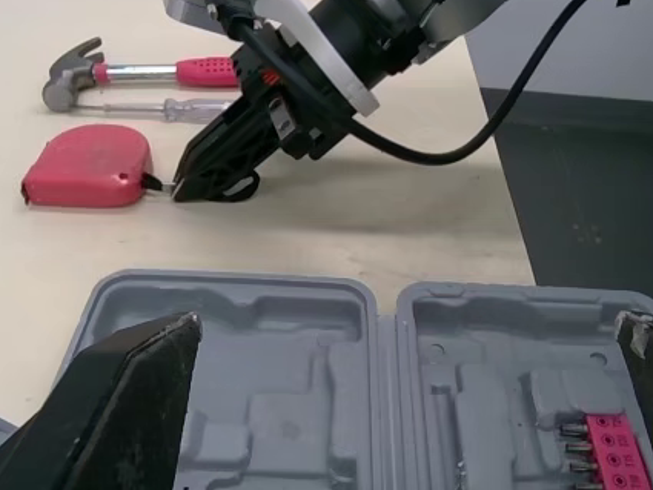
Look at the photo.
checking depth order, pixel <509, 218> or pixel <643, 472> nearer the camera? Use a full sentence. From the camera's viewpoint, the closer of pixel <509, 218> and pixel <643, 472> is pixel <643, 472>.
Could you check which is nearer to the camera, pixel <599, 329> or pixel <125, 91>? Use a full sentence. Measured from the camera, the closer of pixel <599, 329> and pixel <125, 91> is pixel <599, 329>.
Which is closer to where the photo was taken from, pixel <464, 3> or pixel <42, 201>? Use a full sentence. Between pixel <464, 3> and pixel <42, 201>, the one that comes first in depth is pixel <464, 3>.
What distance is pixel <530, 349> from the camera at? Roughly is fine. Use a full sentence. Pixel <530, 349> sits 26 centimetres from the camera.
Estimate the real-world distance between pixel <530, 349> and pixel <509, 218>. Roughly is fine. Use a full sentence. From pixel <530, 349> to pixel <509, 218> it is 10 centimetres.
